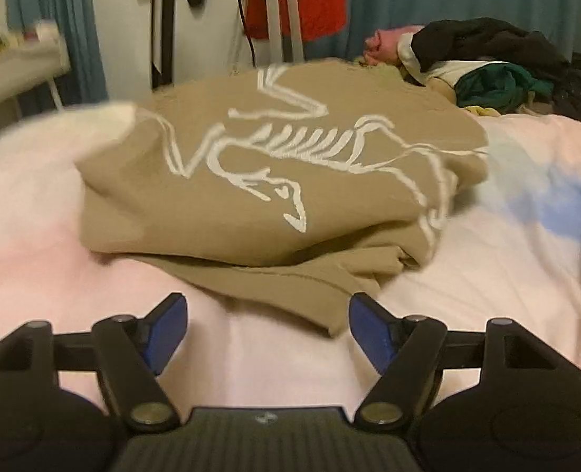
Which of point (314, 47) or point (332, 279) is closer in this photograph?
point (332, 279)

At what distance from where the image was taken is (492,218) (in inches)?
10.71

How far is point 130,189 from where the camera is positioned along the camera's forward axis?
217mm

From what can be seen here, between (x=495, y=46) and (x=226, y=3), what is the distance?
100.9 centimetres

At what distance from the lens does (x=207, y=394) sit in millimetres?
164

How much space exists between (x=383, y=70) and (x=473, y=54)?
0.298 metres

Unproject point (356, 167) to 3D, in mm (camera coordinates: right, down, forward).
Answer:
(41, -42, 238)

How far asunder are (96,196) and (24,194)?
0.464ft

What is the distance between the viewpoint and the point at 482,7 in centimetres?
112.0

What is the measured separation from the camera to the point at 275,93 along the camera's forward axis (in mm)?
292

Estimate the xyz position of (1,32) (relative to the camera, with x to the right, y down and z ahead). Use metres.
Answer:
(-1.205, -0.836, 1.140)

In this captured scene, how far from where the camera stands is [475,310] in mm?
202

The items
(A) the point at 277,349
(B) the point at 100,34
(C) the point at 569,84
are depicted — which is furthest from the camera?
(B) the point at 100,34

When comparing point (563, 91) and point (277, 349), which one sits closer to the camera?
point (277, 349)

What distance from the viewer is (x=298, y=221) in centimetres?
20.2

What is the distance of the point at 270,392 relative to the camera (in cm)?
17.1

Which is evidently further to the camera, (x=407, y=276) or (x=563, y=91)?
(x=563, y=91)

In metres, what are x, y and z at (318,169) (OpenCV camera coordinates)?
(0.018, -0.041, 0.238)

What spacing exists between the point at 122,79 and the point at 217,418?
1.826 meters

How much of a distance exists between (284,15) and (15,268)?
99.7 cm

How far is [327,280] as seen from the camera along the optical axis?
198 mm

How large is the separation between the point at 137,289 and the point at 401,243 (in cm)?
14.9

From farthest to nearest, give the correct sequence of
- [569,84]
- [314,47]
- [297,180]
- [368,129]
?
[314,47], [569,84], [368,129], [297,180]
